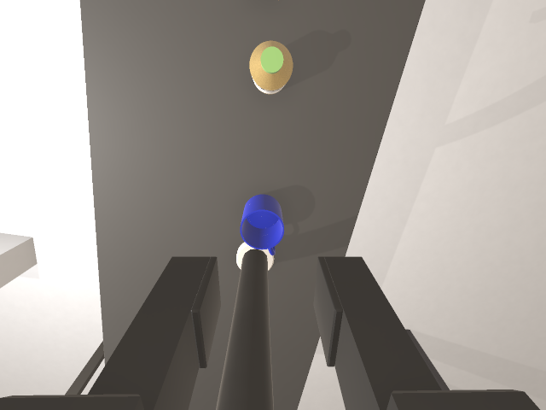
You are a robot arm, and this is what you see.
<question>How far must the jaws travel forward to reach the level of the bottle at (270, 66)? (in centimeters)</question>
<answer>30.2 cm</answer>
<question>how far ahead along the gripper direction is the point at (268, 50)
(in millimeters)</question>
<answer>303 mm</answer>
